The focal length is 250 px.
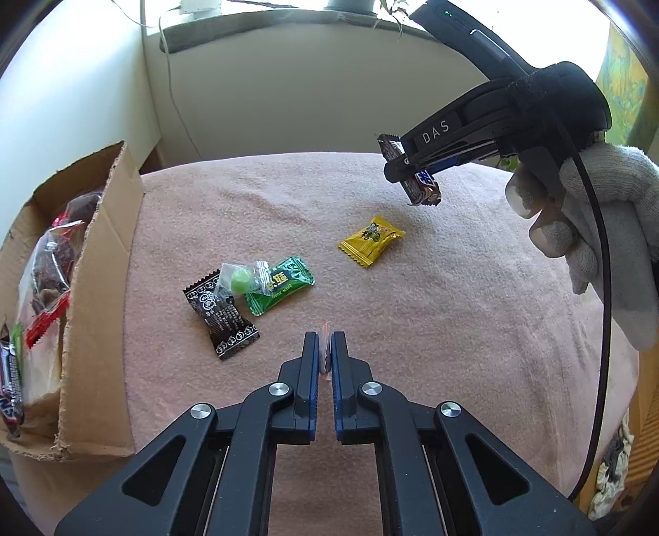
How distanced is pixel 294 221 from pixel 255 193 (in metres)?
0.048

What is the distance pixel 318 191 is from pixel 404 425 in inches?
7.85

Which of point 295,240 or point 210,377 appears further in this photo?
point 295,240

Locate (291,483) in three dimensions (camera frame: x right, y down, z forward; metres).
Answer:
(-0.017, 0.108, 0.097)

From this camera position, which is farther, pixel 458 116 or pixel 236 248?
pixel 236 248

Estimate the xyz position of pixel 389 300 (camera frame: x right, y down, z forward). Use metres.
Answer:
(0.043, 0.018, 0.166)

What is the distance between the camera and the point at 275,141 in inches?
24.30

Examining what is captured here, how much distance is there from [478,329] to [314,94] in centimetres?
62.8

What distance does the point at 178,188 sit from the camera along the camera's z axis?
211 mm

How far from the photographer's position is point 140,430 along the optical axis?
98 mm

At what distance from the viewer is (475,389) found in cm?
13.2

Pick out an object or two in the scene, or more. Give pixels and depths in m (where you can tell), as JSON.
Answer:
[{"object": "clear-wrapped green candy", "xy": [241, 280]}, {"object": "yellow candy", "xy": [370, 241], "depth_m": 0.184}, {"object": "pink cloth", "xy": [412, 330], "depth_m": 0.155}, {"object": "bar", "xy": [424, 188], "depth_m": 0.184}, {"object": "black candy", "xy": [220, 315], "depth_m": 0.139}, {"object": "cardboard box", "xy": [98, 288]}]

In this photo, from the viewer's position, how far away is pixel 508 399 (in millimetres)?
126

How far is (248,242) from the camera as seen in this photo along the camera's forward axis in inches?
7.15

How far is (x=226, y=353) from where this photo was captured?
0.135 metres

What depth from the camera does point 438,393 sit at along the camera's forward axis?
0.131 meters

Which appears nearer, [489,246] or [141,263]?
[141,263]

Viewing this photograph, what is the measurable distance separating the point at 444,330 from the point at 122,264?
0.784ft
